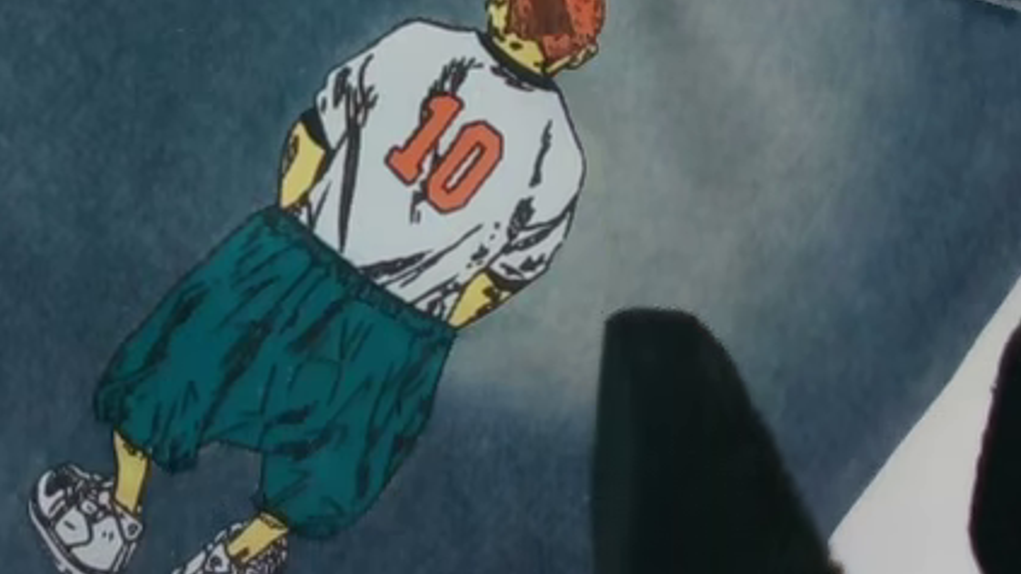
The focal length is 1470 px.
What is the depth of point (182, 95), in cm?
31.3
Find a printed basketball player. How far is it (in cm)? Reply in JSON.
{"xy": [295, 350], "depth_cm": 30.9}
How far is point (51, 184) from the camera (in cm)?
30.9
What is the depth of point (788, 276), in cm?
32.9
